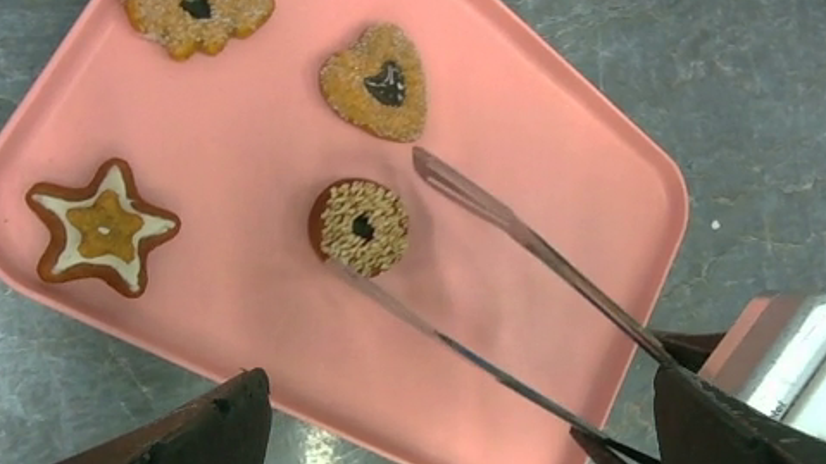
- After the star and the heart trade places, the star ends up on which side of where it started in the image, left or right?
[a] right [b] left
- a
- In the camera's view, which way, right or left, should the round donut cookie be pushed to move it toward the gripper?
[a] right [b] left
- a
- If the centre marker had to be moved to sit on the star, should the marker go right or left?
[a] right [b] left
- b
